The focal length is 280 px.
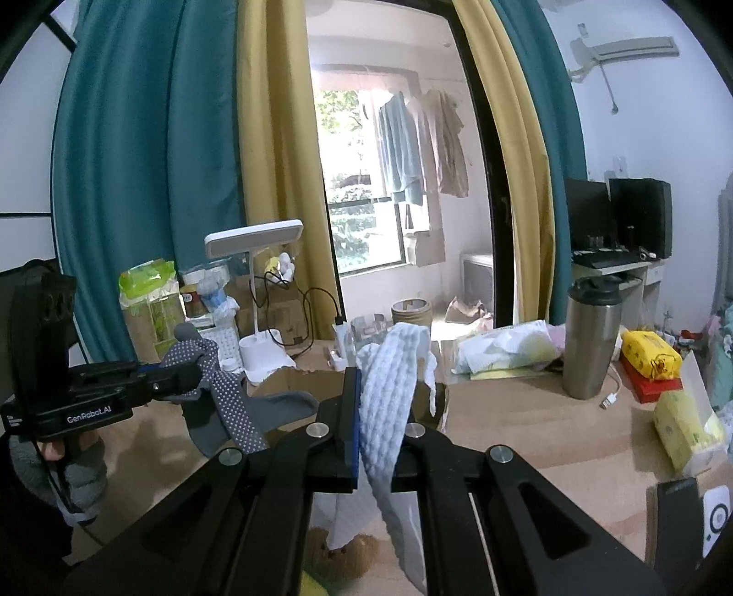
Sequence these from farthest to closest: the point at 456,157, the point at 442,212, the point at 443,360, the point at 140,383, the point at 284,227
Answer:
the point at 442,212
the point at 456,157
the point at 443,360
the point at 284,227
the point at 140,383

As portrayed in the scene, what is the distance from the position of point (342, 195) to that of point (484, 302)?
5.151 ft

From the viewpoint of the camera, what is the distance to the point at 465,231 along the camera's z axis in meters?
2.511

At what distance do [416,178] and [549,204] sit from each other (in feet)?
2.827

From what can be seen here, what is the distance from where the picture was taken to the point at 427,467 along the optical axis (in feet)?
0.216

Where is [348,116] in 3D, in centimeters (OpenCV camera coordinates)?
(-8.9, -125.5, 164.8)

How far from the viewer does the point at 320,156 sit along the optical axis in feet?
2.127

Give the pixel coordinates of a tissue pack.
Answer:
[687, 426]

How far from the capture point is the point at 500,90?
0.737m

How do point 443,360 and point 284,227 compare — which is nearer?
point 284,227

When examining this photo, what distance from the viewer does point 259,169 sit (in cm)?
62.8

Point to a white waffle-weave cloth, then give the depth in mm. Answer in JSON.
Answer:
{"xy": [388, 389], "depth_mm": 93}

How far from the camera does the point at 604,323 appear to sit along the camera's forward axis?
263 millimetres

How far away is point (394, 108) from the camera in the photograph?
4.702ft

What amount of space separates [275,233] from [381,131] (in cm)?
156.8

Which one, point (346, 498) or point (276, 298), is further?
point (276, 298)

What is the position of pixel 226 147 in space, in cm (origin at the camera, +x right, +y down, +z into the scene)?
(-38.9, -43.7, 65.9)

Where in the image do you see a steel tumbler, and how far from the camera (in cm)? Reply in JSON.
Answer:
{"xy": [591, 339], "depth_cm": 28.0}

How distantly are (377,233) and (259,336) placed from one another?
214.3 cm

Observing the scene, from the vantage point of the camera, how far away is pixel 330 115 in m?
1.663
